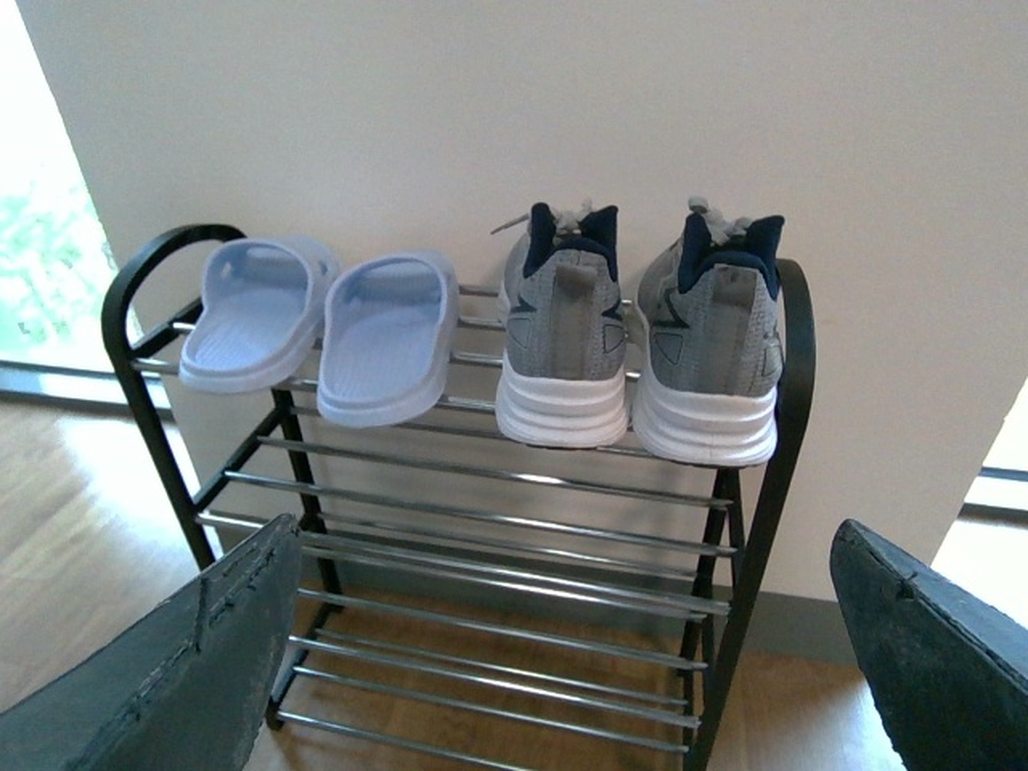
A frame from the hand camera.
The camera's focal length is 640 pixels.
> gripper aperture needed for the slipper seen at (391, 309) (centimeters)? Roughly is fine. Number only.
10
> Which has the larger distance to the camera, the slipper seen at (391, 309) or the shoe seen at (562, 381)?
slipper
